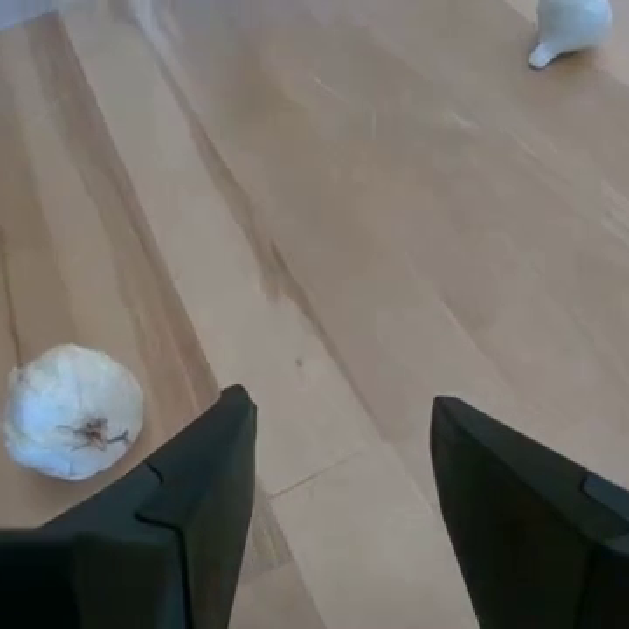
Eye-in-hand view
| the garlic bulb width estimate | 4.6 cm |
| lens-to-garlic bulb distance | 18.1 cm |
